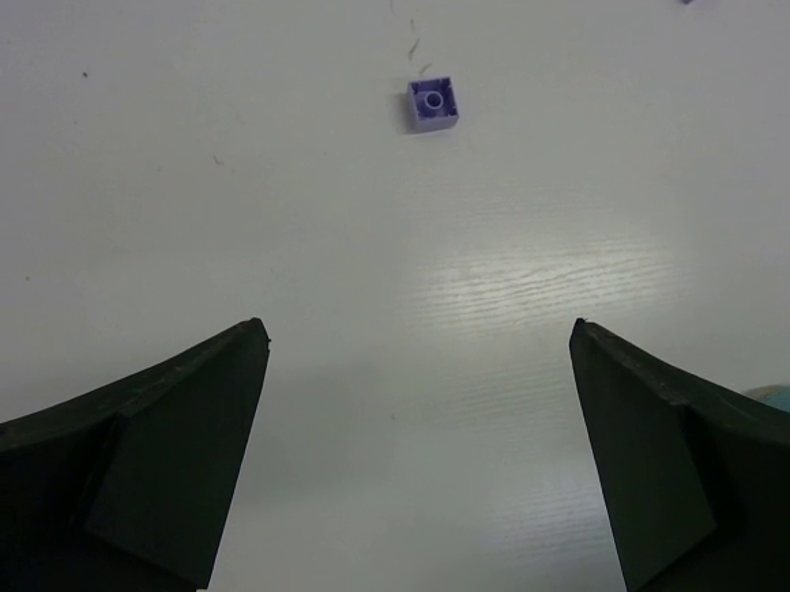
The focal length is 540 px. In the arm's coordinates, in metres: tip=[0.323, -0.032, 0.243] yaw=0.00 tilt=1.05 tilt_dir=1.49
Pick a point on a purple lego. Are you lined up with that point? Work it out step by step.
Purple lego: at (431, 95)
Going straight down, the gripper lands at: (383, 349)
Offset right in the image ≈ 0.031 m
Offset up in the image ≈ 0.180 m
Image right, in the arm's axes = (cos(yaw), sin(yaw)) = (cos(0.00), sin(0.00)) = (1.000, 0.000)
Image up, in the arm's axes = (-sin(yaw), cos(yaw)) = (0.000, 1.000)
Move = offset right × image right + offset up × image up = 0.031 × (1.000, 0.000) + 0.180 × (0.000, 1.000) = (0.031, 0.180) m
Target = tip + move = (0.323, -0.032) + (0.031, 0.180) = (0.354, 0.148) m
Distance to move = √(0.031² + 0.180²) = 0.183 m
Lined up (within 0.02 m)? 0.183 ≥ 0.02, so no
